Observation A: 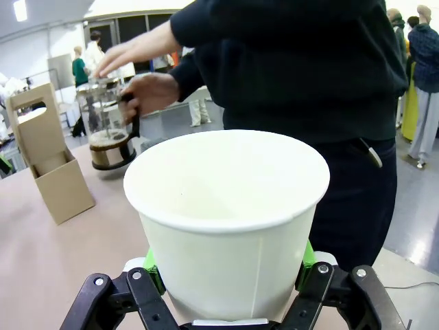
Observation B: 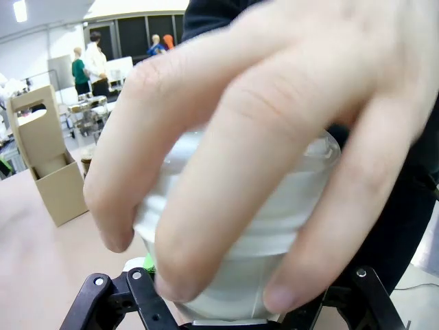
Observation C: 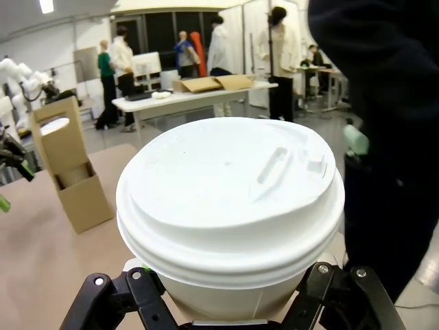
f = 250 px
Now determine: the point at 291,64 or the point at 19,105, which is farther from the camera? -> point at 291,64
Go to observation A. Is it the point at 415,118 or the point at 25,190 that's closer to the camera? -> point at 25,190
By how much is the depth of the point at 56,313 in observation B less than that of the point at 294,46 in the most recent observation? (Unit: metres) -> 2.54
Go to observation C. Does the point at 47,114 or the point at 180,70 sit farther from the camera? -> point at 180,70
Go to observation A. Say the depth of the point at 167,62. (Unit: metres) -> 5.00
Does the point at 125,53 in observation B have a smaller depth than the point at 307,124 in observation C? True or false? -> false
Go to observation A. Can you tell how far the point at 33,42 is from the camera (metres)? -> 3.89
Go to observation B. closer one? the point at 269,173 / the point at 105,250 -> point at 269,173
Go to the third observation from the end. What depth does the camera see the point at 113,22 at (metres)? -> 4.89
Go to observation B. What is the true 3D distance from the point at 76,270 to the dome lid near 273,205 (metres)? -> 0.31
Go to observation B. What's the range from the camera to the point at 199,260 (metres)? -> 0.06
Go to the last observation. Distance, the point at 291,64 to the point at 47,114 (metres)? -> 2.92
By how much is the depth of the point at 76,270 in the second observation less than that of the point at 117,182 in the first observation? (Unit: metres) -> 0.20
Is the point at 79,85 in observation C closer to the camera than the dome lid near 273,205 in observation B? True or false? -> false
